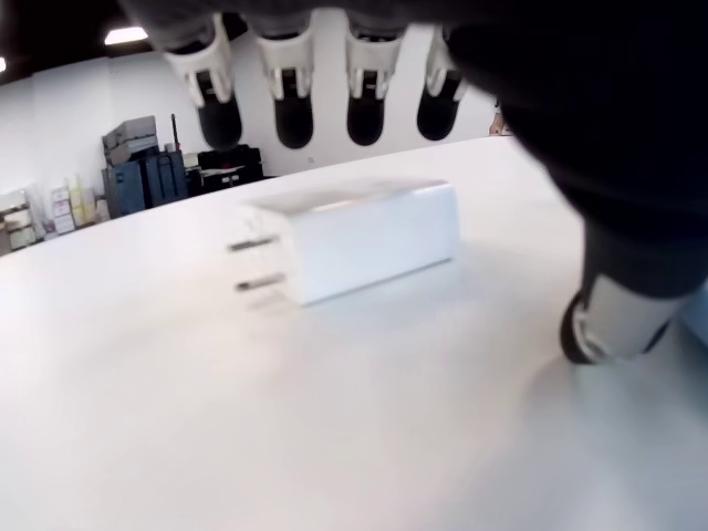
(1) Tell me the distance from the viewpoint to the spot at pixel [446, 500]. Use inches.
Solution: The depth is 2.3 in.
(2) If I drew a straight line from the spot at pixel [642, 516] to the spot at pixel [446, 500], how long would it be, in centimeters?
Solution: About 3.0 cm apart.
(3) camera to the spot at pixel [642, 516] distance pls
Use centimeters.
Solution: That's 4.4 cm.
